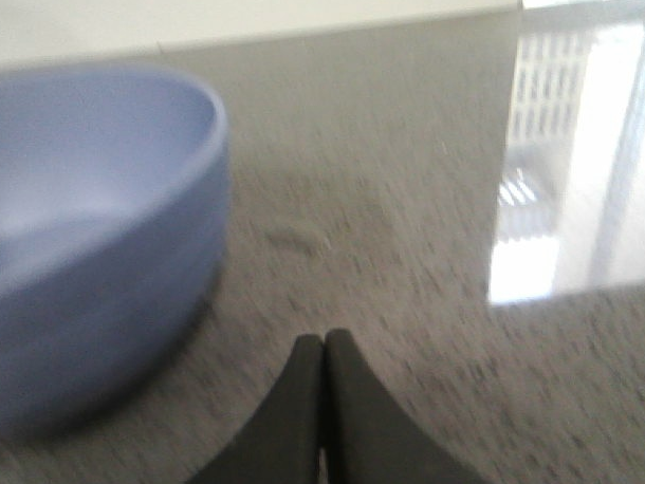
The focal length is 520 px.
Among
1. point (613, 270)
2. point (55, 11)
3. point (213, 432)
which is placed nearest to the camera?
point (213, 432)

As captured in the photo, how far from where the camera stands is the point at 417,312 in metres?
0.189

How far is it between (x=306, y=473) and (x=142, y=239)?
74 mm

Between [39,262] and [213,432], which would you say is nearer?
[39,262]

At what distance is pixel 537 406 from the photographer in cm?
15.3

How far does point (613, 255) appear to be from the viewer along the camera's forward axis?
20.6 cm

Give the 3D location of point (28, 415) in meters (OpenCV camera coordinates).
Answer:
(-0.073, 0.043, 0.130)

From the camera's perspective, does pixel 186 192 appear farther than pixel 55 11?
No

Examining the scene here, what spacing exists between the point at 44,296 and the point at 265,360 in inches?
3.29

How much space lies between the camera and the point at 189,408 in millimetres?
163

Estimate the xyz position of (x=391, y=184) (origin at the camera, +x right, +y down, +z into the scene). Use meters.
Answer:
(0.036, -0.030, 0.265)

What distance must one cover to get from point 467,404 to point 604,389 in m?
0.041

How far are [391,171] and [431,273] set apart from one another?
0.086 metres

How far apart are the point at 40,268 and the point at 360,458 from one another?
0.242 ft

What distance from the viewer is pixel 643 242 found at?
211 millimetres

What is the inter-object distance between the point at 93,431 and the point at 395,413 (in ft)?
0.383

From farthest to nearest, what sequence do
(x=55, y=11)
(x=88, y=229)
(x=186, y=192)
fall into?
(x=55, y=11), (x=88, y=229), (x=186, y=192)

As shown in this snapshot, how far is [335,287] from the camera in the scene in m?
0.203

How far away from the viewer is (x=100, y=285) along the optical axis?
0.117m

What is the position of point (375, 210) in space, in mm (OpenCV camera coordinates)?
(25, -15, 246)

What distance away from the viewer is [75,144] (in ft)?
0.719

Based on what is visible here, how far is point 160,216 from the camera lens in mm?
122

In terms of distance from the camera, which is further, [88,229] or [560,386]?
[88,229]
